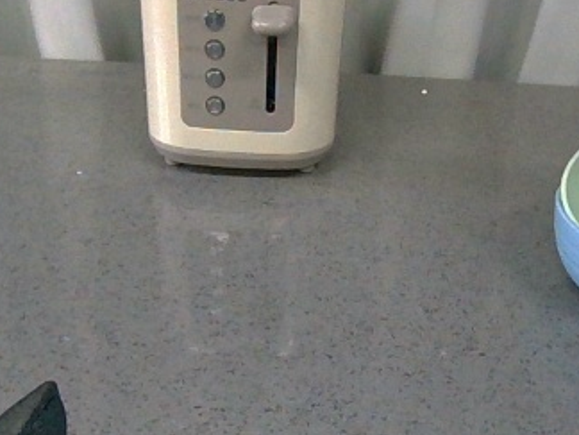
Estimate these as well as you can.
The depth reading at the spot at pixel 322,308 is 42.2 cm.
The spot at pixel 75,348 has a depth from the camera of 38.2 cm.
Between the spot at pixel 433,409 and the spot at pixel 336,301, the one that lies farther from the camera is the spot at pixel 336,301.
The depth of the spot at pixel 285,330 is 40.1 cm.
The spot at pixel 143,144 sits 62.3 cm from the camera.
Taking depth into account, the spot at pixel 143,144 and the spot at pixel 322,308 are 27.4 cm apart.
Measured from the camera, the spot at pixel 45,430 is 9.1 cm away.
